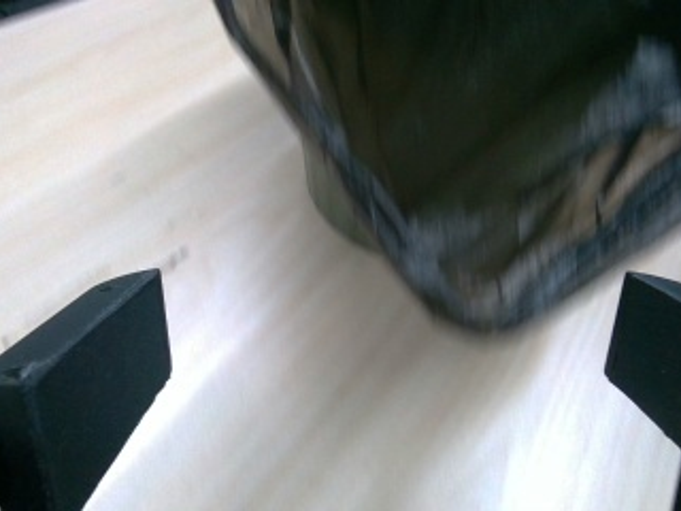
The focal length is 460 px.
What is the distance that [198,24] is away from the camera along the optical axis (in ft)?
1.466

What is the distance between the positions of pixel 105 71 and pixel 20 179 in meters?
0.136

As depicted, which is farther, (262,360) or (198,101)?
(198,101)

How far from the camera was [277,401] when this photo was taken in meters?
0.214

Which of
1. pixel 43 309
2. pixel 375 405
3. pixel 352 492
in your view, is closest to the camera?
pixel 352 492

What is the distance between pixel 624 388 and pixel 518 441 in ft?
0.456

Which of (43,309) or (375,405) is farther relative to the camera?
(43,309)

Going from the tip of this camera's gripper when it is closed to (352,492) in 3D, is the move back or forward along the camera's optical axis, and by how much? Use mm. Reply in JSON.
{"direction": "forward", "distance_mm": 78}

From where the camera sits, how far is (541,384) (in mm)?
225

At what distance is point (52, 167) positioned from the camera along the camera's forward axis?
1.008 feet

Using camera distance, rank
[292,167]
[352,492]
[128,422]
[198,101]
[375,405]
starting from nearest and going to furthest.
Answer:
[128,422] → [352,492] → [375,405] → [292,167] → [198,101]

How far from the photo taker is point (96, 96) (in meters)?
0.361

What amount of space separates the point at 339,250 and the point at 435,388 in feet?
0.316

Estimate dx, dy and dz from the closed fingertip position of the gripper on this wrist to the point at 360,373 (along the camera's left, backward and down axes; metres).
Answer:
(0.001, -0.111, 0.050)

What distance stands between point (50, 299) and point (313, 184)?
0.519 ft

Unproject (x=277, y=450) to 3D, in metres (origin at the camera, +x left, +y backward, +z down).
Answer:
(0.027, -0.200, 0.085)

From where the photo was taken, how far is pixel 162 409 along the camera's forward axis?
0.685 ft

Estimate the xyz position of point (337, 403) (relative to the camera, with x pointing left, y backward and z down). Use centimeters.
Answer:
(0.1, -21.4, 6.9)

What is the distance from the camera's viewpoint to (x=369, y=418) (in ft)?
0.692

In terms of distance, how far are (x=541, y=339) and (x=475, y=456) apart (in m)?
0.075

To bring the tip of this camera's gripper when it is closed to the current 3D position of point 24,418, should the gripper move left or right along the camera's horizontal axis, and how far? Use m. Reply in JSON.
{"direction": "left", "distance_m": 0.048}

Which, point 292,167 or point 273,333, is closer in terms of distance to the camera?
point 273,333

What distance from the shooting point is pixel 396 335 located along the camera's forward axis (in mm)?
239

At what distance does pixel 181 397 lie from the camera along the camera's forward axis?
0.213 metres

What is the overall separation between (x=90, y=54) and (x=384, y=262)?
33.1 centimetres

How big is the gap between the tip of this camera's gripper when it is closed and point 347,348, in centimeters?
12.6

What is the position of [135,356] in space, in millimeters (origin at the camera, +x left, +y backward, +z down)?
(34, -76, 17)
